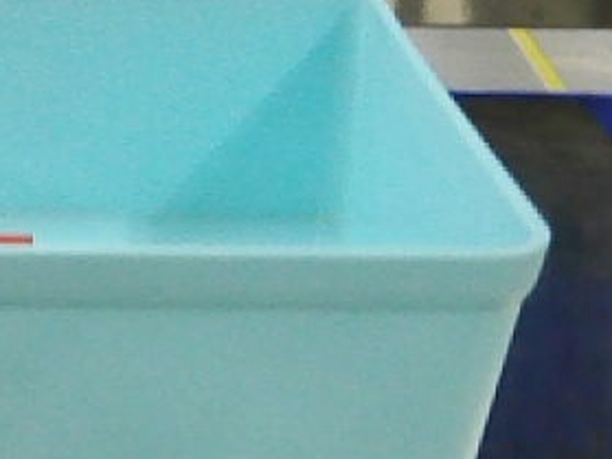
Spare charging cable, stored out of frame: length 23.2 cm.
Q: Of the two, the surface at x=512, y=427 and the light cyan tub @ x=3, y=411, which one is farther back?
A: the surface at x=512, y=427
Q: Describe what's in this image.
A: A close view of the corner of a light cyan plastic tub with a thick rim, with a dark surface and a grey floor with a yellow line behind it.
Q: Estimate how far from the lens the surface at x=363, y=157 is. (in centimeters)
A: 44.3 cm
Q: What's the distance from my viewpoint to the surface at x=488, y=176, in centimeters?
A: 28.8 cm
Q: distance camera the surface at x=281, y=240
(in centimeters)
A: 47.1 cm
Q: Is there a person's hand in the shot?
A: No, no hand visible.
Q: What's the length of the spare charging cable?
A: 23.2 cm
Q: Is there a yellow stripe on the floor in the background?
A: Yes, a yellow stripe runs across the grey floor at the upper right.
